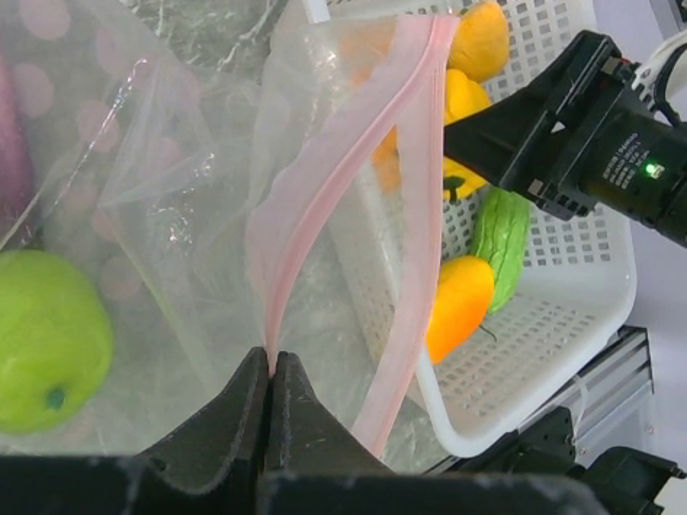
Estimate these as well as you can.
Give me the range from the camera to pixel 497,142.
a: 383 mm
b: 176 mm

a

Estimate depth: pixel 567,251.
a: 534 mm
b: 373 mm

a

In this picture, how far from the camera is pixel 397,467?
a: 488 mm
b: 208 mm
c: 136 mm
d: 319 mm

a

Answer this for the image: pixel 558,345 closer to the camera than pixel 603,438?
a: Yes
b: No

a

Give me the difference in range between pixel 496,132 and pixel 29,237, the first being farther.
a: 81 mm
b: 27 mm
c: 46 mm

a

